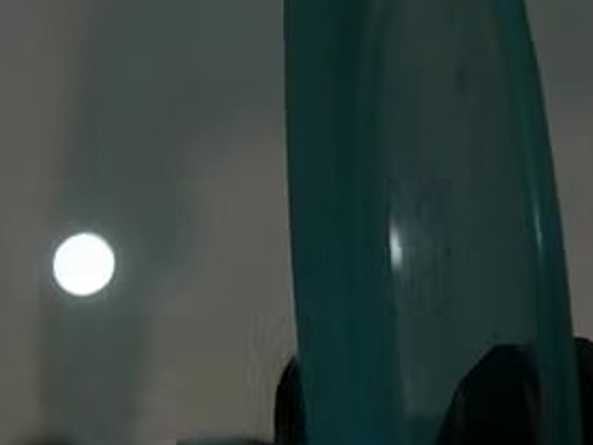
Between the point at (327, 261) and the point at (175, 357), the one that comes first in depth is the point at (327, 261).
The distance from the camera to the point at (172, 357) is 728 mm.
The distance from the camera to the point at (125, 364) comes out to 736 mm.
Between the point at (523, 147) and the point at (329, 241), the one that comes first in depth is the point at (523, 147).
